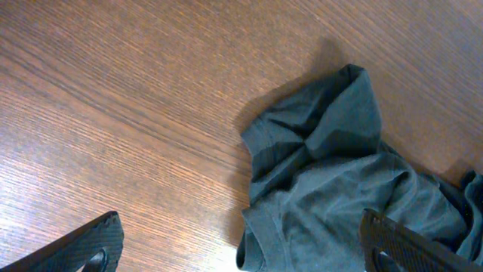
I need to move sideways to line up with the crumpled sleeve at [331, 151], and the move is 91 mm to the right.
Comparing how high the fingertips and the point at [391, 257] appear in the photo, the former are higher.
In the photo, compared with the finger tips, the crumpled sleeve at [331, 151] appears higher.
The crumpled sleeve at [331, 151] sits 248 mm from the camera.
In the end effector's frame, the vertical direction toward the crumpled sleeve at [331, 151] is down.
